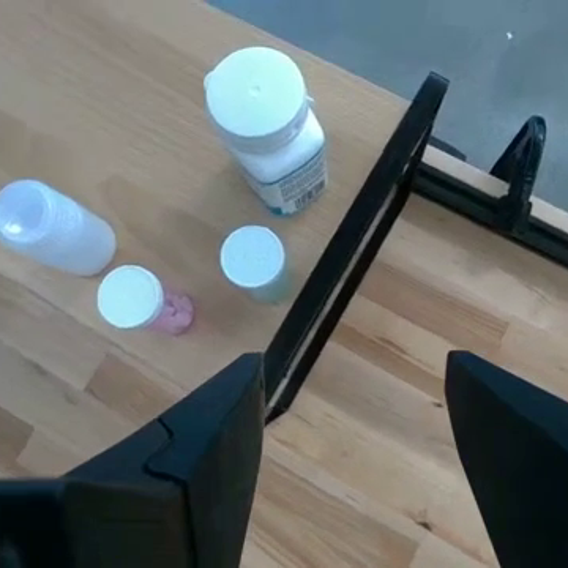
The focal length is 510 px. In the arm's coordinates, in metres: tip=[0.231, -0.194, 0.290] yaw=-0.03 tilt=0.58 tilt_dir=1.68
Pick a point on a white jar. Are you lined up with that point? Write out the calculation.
White jar: pixel (265, 128)
Going straight down, the gripper lands at: (364, 389)
Gap right in the picture ~ -0.037 m
Gap up in the picture ~ 0.096 m
Picture right, in the arm's axes = (cos(yaw), sin(yaw)) = (cos(-0.03), sin(-0.03)) = (1.000, -0.030)
Picture up, in the arm's axes = (-sin(yaw), cos(yaw)) = (0.030, 1.000)
Move = gap right * picture right + gap up * picture up = -0.037 * (1.000, -0.030) + 0.096 * (0.030, 1.000) = (-0.034, 0.097) m
Goal = tip + move = (0.231, -0.194) + (-0.034, 0.097) = (0.197, -0.097) m
Length of the move = sqrt((-0.034)**2 + 0.097**2) = 0.103 m
Lined up (within 0.02 m)? 0.103 >= 0.02, so no
